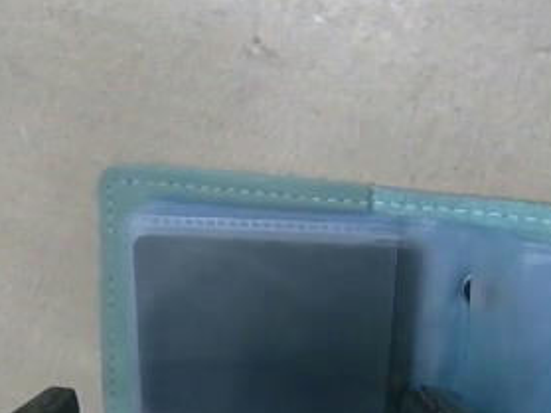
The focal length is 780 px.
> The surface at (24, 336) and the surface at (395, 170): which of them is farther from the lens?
the surface at (24, 336)
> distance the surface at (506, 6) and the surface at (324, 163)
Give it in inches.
about 1.6 inches
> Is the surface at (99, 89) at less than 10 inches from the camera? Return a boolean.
true
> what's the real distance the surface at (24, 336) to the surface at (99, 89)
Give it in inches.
about 2.6 inches
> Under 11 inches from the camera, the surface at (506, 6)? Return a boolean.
true
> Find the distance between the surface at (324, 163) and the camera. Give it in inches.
about 5.9 inches
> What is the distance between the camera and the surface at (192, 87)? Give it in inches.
about 6.2 inches
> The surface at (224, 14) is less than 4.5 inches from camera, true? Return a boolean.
false
